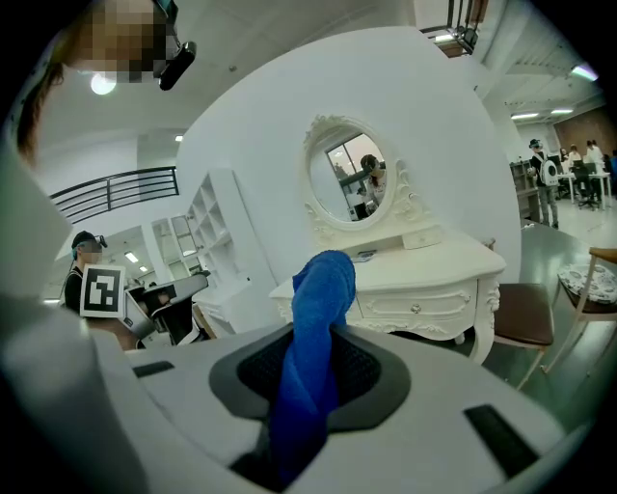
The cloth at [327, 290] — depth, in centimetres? Approx. 9.8 centimetres
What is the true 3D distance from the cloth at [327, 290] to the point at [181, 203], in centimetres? Approx. 366.0 centimetres
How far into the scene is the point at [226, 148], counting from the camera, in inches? Approx. 48.1 inches
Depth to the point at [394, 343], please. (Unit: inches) Approx. 2.5 inches
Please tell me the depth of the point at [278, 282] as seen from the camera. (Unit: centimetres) Approx. 140.7 centimetres
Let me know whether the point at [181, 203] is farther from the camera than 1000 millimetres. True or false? True
